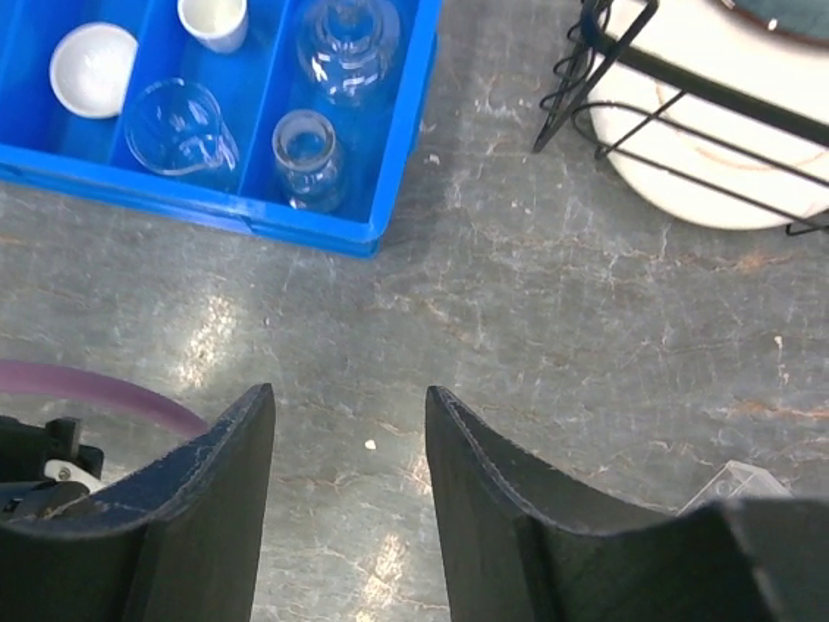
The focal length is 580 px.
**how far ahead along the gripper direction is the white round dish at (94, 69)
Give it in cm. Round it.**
30 centimeters

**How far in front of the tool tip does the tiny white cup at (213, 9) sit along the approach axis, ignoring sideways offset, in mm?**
327 millimeters

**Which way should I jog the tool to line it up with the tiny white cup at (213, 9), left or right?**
left

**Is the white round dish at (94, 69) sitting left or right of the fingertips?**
left

